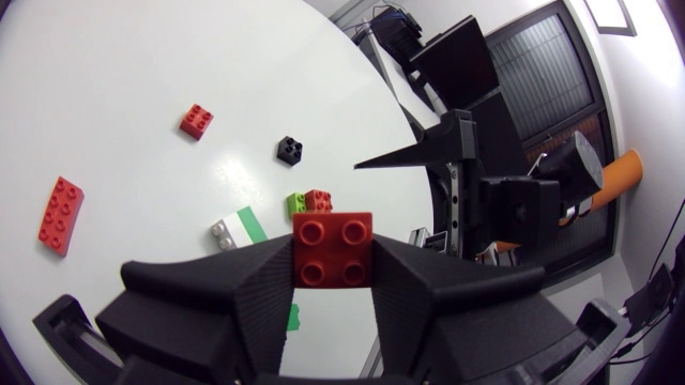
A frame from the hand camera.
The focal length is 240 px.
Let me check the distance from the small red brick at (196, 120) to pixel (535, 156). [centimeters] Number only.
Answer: 298.3
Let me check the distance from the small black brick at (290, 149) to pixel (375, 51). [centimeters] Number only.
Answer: 103.1
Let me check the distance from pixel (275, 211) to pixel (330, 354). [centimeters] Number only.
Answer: 21.6
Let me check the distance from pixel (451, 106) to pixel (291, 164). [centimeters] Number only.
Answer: 151.6
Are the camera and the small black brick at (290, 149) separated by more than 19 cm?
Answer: yes
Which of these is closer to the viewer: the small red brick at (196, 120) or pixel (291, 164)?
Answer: small red brick at (196, 120)
